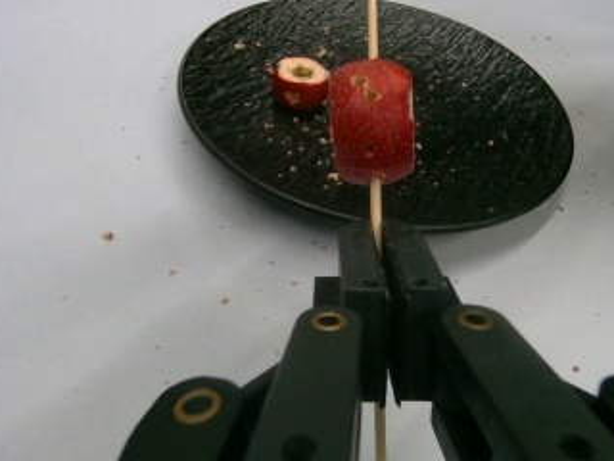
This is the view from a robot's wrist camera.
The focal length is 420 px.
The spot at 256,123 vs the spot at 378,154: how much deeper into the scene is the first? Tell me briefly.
Looks like 11.1 centimetres.
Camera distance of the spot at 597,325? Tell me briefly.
The camera is 16.3 centimetres from the spot at 597,325.
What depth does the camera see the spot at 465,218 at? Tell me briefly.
I'd estimate 16.5 centimetres.
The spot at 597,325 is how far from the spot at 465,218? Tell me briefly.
Roughly 7.0 centimetres in a straight line.
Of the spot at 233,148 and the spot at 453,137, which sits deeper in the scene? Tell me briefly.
The spot at 453,137, by depth.
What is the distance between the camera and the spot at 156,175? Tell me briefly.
Looks like 19.5 centimetres.
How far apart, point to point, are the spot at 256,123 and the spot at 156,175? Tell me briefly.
5.3 centimetres or so.
